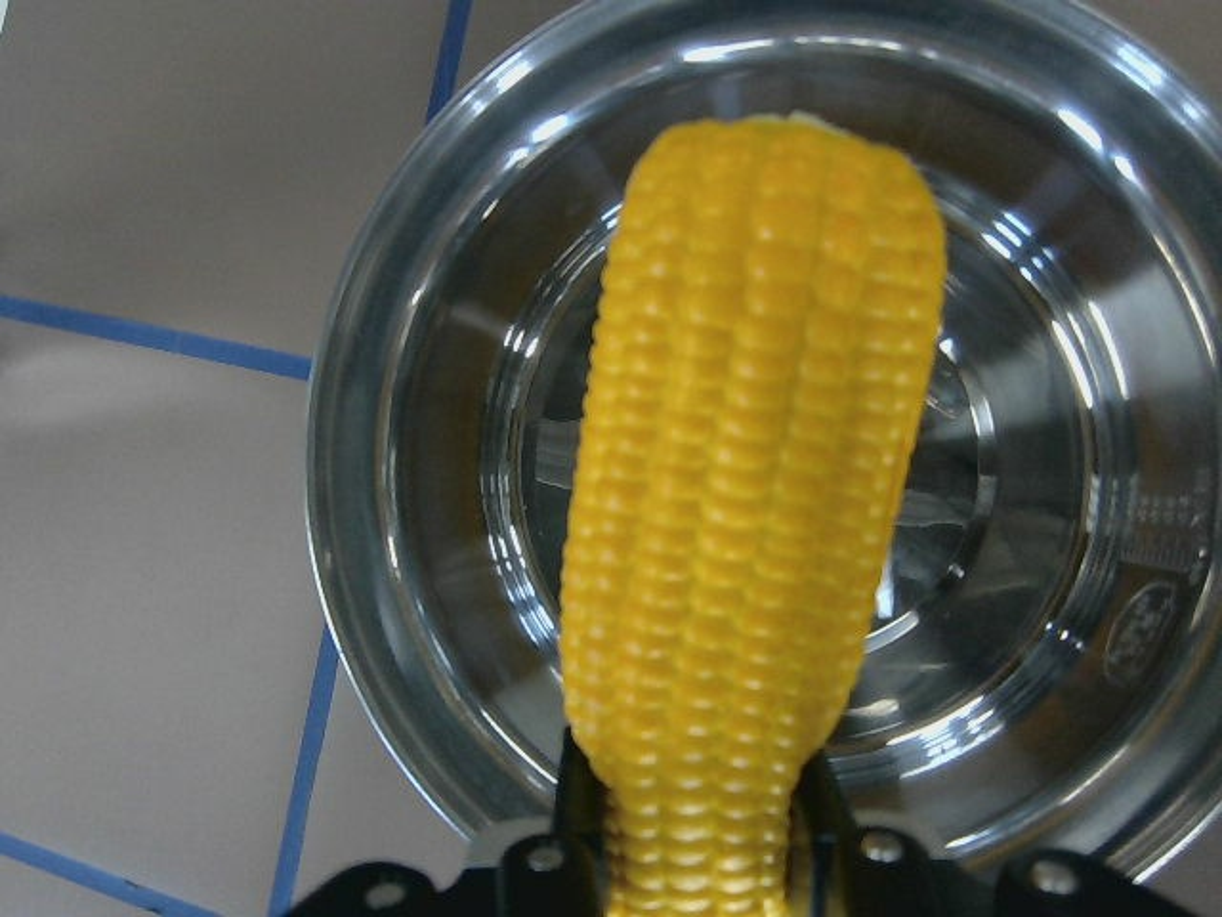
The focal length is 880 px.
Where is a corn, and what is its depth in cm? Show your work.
Pixel: (766, 333)
Edge pixels: (572, 496), (888, 544)
Size in the image = √((888 - 572)² + (544 - 496)²) = 320 px
True size ≈ 4.5 cm
Depth = focal length × true size / size in the image = 880 × 4.5 / 320 = 12.4 cm
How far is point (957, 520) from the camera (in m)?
0.288
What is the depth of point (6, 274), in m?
0.420
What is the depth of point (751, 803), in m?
0.131
